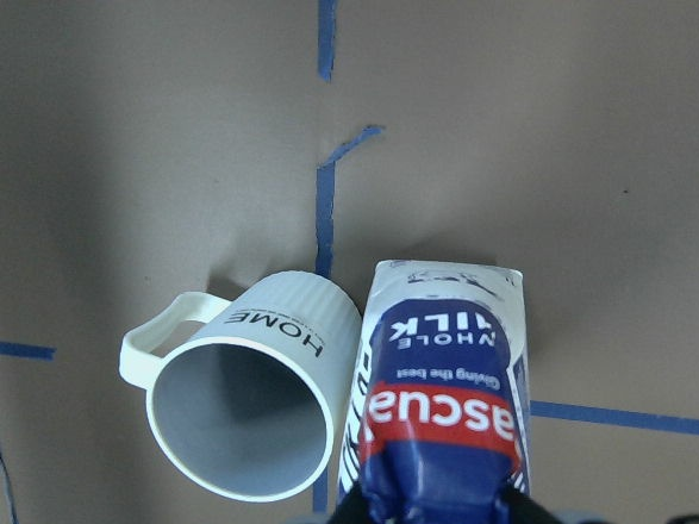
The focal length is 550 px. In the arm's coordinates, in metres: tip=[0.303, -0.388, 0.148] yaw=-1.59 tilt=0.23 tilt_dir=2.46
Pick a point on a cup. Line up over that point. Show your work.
Cup: pixel (247, 399)
Going straight down, the gripper lands at: (444, 309)
Error right in the image ≈ -0.103 m
Error up in the image ≈ -0.040 m
Image right, in the arm's axes = (cos(yaw), sin(yaw)) = (cos(-1.59), sin(-1.59)) = (-0.019, -1.000)
Image up, in the arm's axes = (-sin(yaw), cos(yaw)) = (1.000, -0.019)
Move = error right × image right + error up × image up = -0.103 × (-0.019, -1.000) + (-0.040) × (1.000, -0.019) = (-0.038, 0.104) m
Target = tip + move = (0.303, -0.388) + (-0.038, 0.104) = (0.265, -0.284) m
Length of the move = √((-0.038)² + 0.104²) = 0.111 m
Lined up to begin with (within 0.02 m)? 0.111 ≥ 0.02, so no
